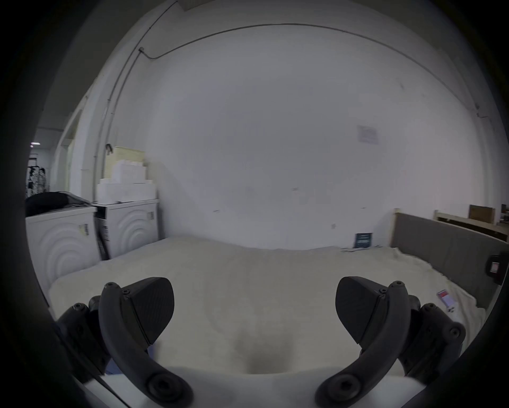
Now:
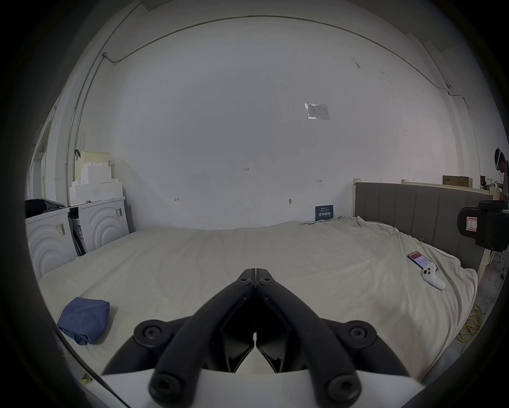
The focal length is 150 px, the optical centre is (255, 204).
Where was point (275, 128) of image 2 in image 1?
[325, 149]
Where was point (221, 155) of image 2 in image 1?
[268, 171]
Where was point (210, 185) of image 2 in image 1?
[253, 201]
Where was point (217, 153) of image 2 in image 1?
[265, 168]
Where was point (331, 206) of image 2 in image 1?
[370, 234]
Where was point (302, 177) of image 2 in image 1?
[348, 202]
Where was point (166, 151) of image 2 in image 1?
[208, 158]
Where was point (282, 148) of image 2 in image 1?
[332, 171]
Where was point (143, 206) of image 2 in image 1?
[176, 212]
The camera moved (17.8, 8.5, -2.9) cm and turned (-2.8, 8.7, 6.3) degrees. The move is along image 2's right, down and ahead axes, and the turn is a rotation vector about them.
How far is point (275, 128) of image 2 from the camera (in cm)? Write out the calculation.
Same point in image 1: (325, 149)
Lens distortion: too large to triangulate
Depth by eye ≈ 113.8 cm
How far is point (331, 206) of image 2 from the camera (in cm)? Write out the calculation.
Same point in image 1: (370, 234)
Lens distortion: too large to triangulate
Depth by eye ≈ 121.7 cm
